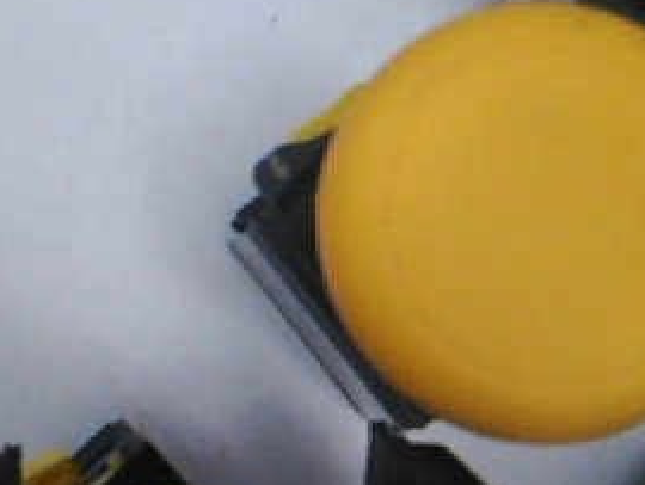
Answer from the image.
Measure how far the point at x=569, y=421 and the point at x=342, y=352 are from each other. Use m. approx. 0.049 meters
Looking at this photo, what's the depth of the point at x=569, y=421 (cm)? approx. 10.2 centimeters
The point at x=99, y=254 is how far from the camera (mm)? approx. 171 millimeters
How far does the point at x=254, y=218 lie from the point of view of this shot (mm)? approx. 148 millimeters
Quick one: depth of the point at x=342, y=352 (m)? approx. 0.147 meters
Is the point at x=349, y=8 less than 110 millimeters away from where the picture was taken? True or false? false
